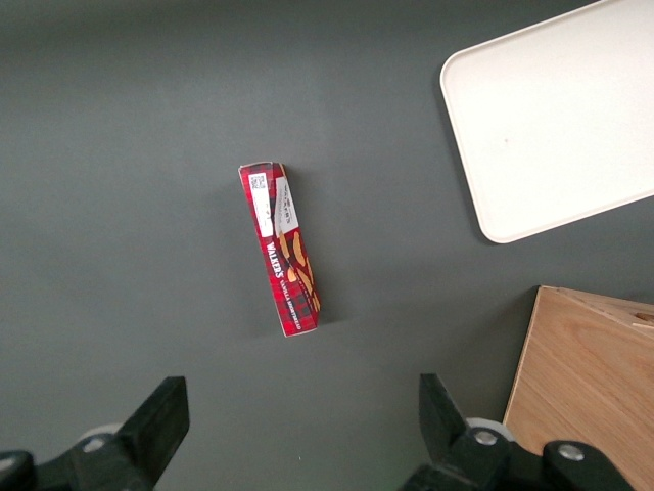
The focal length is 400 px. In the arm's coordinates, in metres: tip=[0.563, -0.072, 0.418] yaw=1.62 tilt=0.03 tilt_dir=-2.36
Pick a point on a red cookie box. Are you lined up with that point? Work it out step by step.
Red cookie box: pixel (283, 248)
Spot straight below the gripper: (324, 245)
Error right in the image ≈ -0.049 m
Error up in the image ≈ 0.008 m
Image right, in the arm's axes = (cos(yaw), sin(yaw)) = (cos(1.62), sin(1.62)) = (-0.049, 0.999)
Image up, in the arm's axes = (-sin(yaw), cos(yaw)) = (-0.999, -0.049)
Move = error right × image right + error up × image up = -0.049 × (-0.049, 0.999) + 0.008 × (-0.999, -0.049) = (-0.006, -0.049) m
Goal = tip + move = (0.563, -0.072) + (-0.006, -0.049) = (0.557, -0.121) m
Length of the move = √((-0.006)² + (-0.049)²) = 0.049 m
Lined up (within 0.02 m)? 0.049 ≥ 0.02, so no
